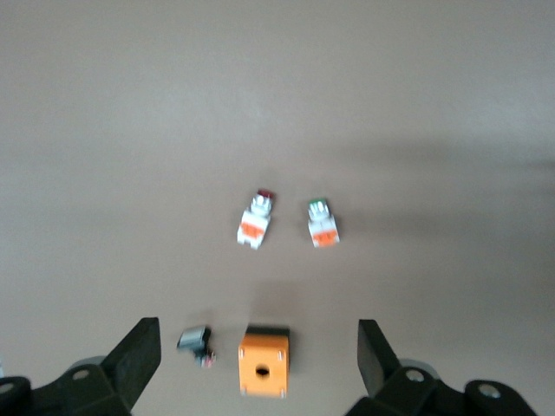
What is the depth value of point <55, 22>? Depth: 47.7 cm.
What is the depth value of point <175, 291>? Depth: 55.3 cm.
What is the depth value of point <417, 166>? Depth: 46.4 cm.
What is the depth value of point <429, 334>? Depth: 51.7 cm.
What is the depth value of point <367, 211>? Depth: 48.6 cm.
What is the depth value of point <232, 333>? Depth: 55.8 cm.
